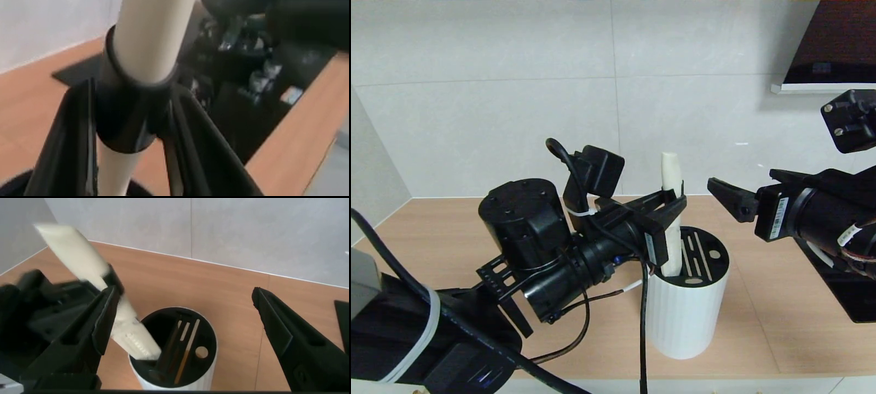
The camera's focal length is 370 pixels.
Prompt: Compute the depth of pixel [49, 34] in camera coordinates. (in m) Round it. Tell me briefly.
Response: I'd say 0.73 m.

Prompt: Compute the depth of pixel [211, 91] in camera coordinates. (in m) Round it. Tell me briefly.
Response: I'd say 0.86 m.

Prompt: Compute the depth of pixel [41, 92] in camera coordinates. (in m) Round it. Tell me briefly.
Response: I'd say 0.71 m.

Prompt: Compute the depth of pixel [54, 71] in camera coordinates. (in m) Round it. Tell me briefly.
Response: I'd say 0.76 m.

